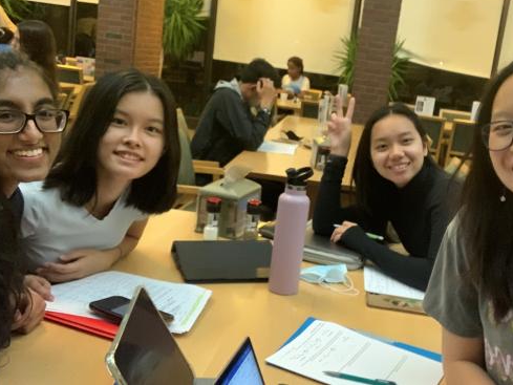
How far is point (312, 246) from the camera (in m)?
2.014
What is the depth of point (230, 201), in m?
2.123
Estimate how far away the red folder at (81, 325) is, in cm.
135.6
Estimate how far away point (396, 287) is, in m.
1.857
